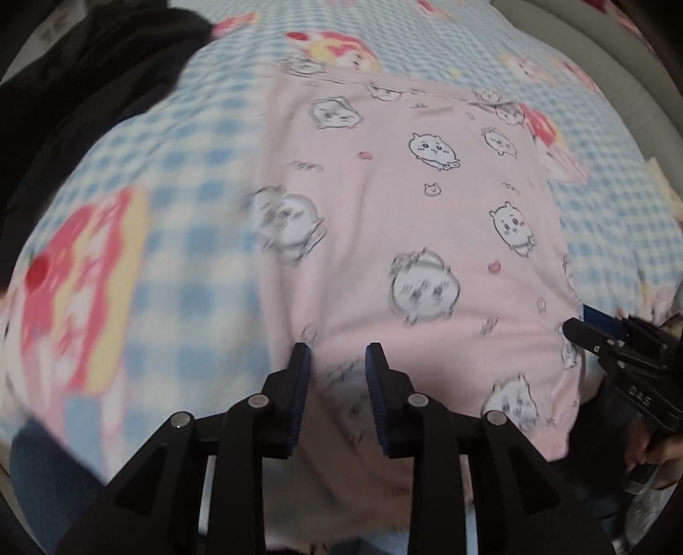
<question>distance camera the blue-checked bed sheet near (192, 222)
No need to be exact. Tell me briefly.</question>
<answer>About 0.13m from the camera.</answer>
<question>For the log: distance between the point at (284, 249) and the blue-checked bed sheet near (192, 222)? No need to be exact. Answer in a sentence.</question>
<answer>They're about 0.06m apart.</answer>
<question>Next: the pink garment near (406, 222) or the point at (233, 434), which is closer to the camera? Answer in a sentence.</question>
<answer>The point at (233, 434) is closer.</answer>
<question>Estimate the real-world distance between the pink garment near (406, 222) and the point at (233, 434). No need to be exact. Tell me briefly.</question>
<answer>About 0.14m, straight-line.</answer>
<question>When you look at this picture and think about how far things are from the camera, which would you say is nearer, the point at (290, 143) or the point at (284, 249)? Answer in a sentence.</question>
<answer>The point at (284, 249) is the nearer one.</answer>
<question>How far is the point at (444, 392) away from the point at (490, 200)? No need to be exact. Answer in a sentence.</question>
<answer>That's roughly 0.14m.</answer>
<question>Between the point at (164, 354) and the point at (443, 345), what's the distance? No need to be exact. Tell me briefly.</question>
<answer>Looks like 0.14m.</answer>
